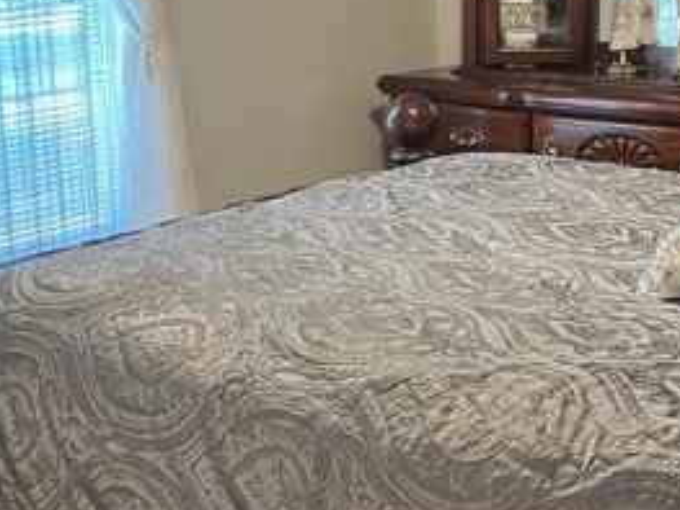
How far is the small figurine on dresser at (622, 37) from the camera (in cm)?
462.5
